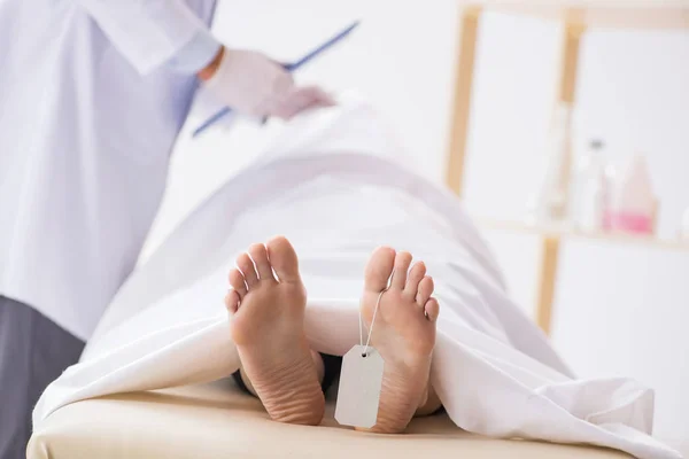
How far is the tag string at [373, 319] from where the picture was taken? Measure in feet. No need to be exact. Leave out the unit.
Answer:
5
What's the camera's distance to the bottle on shelf at [557, 168]? Measure in feet. No need to be exact. Leave out the unit.
Answer:
10
Give me the depth of the white latex glove at [261, 86]. Measure in feet. No need to be exact. Leave out the unit.
Answer:
7
Depth reading at the blue clipboard at [287, 68]? Measure in feet. No need to be exact. Leave out the unit.
Answer:
7
For this image, determine the depth of the spot at pixel [657, 107]. Measure in feet. No need to be exact. Leave out the unit.
Answer:
11
If I'm looking through this camera, how far away is the spot at pixel [688, 332]? Measure in feet. No need to be exact. Leave out the unit.
Answer:
11
The spot at pixel [83, 171] or the spot at pixel [567, 323]: which one is farther away from the camera?
Answer:
spot at pixel [567, 323]
